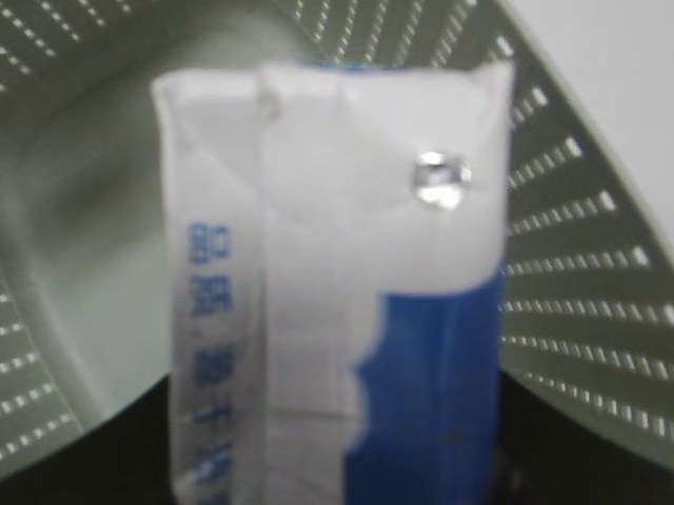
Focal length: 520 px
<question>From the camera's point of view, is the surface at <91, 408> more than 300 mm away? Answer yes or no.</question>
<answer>No.</answer>
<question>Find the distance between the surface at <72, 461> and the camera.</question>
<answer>6.3 cm.</answer>
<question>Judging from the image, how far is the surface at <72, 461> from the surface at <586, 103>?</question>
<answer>23.1 cm.</answer>
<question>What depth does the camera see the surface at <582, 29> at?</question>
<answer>22.9 cm.</answer>
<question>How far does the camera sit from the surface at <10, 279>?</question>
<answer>21.2 cm.</answer>
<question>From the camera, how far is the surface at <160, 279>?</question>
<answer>21.0 cm.</answer>
